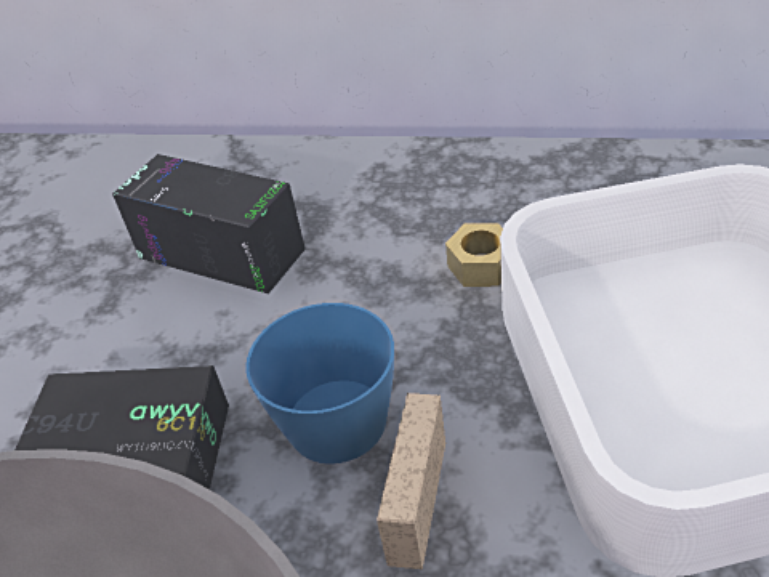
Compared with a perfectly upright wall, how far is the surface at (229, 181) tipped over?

Approx. 90 deg.

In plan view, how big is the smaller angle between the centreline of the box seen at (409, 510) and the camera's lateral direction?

Approx. 78 deg.

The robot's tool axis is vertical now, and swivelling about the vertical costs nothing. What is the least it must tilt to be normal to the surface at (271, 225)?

Approx. 90 deg.

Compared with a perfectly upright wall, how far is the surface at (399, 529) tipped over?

Approx. 2 deg.

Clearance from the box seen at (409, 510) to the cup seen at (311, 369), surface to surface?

Approx. 8mm.

